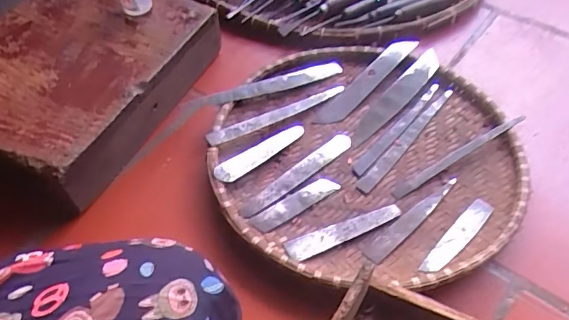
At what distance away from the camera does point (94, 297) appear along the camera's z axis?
0.299 m

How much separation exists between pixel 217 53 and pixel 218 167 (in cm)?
18.4

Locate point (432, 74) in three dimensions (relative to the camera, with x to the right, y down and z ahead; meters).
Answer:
(0.188, -0.109, 0.605)

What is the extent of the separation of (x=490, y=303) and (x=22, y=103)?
49.9 centimetres

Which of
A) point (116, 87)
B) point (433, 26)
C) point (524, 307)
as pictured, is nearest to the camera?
point (524, 307)

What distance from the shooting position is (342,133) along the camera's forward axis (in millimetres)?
559

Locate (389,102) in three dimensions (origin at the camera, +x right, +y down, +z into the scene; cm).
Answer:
(12.8, -7.1, 58.0)

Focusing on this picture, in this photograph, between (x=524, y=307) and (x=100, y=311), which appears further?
(x=524, y=307)

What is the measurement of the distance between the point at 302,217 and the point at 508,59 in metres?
0.365

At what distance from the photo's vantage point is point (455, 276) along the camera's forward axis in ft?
1.414

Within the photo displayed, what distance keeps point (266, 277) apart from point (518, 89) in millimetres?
394

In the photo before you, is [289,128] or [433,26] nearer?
[289,128]

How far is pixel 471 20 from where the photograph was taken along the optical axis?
2.212ft

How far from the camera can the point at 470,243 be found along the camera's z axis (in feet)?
1.526

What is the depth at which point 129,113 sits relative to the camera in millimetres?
501

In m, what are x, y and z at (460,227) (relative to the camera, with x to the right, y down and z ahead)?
(0.177, 0.068, 0.477)

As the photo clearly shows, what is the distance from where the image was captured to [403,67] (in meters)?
0.601

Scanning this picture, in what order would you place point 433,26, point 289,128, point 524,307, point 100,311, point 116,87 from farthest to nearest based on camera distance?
point 433,26 → point 289,128 → point 116,87 → point 524,307 → point 100,311

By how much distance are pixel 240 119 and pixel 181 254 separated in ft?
0.818

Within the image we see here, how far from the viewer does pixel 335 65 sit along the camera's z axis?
0.611m

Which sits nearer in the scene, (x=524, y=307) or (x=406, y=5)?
(x=524, y=307)

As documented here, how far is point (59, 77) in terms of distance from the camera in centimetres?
50.9

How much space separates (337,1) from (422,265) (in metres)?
0.370
